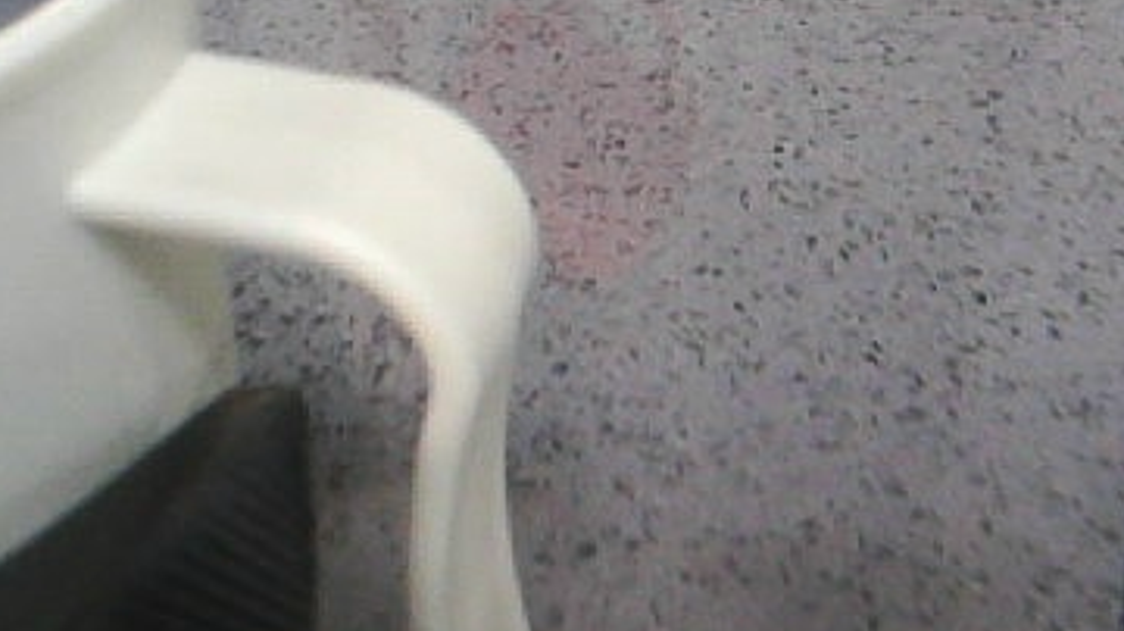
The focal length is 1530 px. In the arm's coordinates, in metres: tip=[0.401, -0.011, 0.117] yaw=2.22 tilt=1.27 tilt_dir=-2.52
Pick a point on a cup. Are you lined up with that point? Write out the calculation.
Cup: at (1, 167)
Going straight down, the gripper lands: below the image
Error right in the image ≈ -0.049 m
Error up in the image ≈ 0.001 m
Image right, in the arm's axes = (cos(yaw), sin(yaw)) = (cos(2.22), sin(2.22)) = (-0.605, 0.797)
Image up, in the arm's axes = (-sin(yaw), cos(yaw)) = (-0.797, -0.605)
Move = error right × image right + error up × image up = -0.049 × (-0.605, 0.797) + 0.001 × (-0.797, -0.605) = (0.029, -0.040) m
New position = tip + move = (0.401, -0.011) + (0.029, -0.040) = (0.430, -0.051) m
Length of the move = √(0.029² + (-0.040)²) = 0.049 m
Lined up (within 0.02 m)? 0.049 ≥ 0.02, so no
